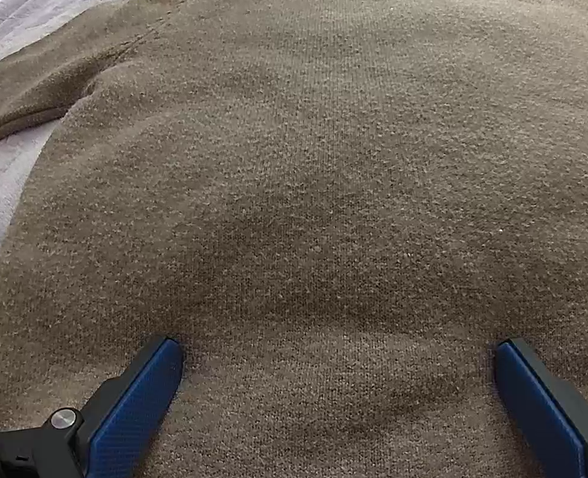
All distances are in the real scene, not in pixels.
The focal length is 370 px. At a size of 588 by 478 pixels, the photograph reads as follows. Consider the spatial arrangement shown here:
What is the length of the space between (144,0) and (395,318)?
271 mm

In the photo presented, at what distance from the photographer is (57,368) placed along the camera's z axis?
10.1cm

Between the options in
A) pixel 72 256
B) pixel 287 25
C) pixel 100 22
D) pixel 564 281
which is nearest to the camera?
pixel 564 281

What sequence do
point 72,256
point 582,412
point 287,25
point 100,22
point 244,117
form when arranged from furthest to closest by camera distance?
1. point 100,22
2. point 287,25
3. point 244,117
4. point 72,256
5. point 582,412

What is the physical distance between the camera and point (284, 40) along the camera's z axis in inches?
6.35

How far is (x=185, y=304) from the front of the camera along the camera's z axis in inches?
4.24

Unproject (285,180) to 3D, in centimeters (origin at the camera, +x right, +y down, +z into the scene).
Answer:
(-0.3, -1.9, 11.8)

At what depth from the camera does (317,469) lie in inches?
3.29

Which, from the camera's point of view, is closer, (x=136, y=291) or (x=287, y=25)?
(x=136, y=291)

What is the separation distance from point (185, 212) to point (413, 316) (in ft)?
0.252

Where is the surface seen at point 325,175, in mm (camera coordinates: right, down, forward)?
(10, -21, 119)

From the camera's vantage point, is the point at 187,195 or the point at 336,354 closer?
the point at 336,354

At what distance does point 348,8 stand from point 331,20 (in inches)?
0.77

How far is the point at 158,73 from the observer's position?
0.520 feet

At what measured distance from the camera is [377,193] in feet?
0.377

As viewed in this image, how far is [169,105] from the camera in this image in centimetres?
14.6

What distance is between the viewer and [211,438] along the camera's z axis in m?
0.090

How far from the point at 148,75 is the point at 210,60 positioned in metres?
0.032

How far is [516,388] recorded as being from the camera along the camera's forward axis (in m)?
0.080

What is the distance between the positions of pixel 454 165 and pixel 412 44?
0.255ft

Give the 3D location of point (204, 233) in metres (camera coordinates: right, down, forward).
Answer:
(-0.028, -0.001, 0.113)

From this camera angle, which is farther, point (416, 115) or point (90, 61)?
point (90, 61)

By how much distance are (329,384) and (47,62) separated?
273 mm
